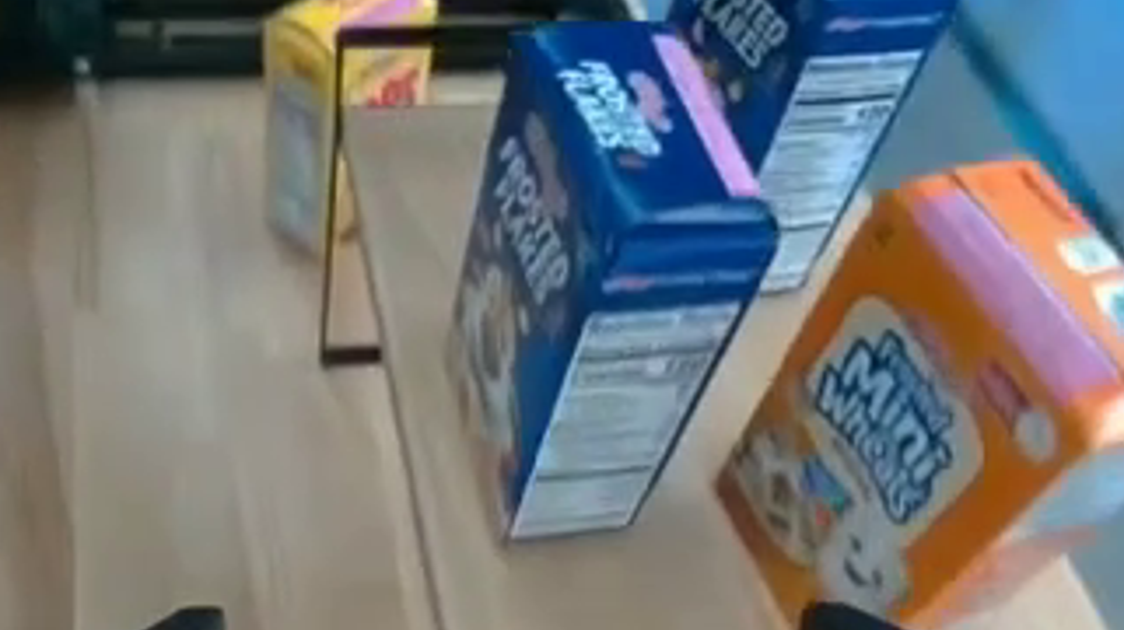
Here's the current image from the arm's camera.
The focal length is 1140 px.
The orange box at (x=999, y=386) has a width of 8.1 centimetres.
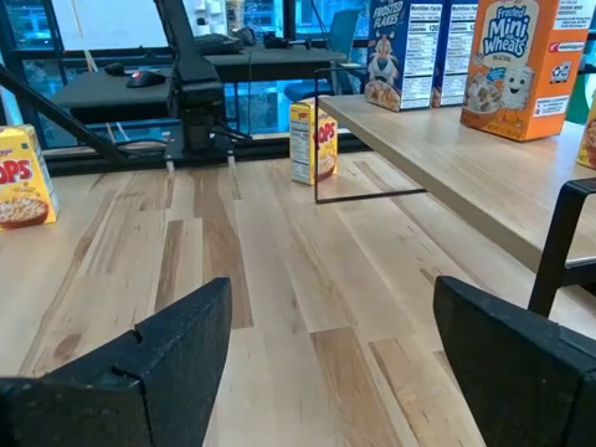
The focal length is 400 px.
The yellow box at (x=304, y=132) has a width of 7.6 centimetres.
